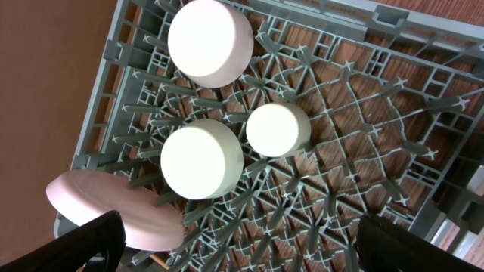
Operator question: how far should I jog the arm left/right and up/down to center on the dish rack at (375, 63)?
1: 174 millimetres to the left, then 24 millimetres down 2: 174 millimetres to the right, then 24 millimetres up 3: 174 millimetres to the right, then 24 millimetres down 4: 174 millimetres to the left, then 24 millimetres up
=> 2
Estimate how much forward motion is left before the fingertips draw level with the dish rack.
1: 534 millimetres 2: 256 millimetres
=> 2
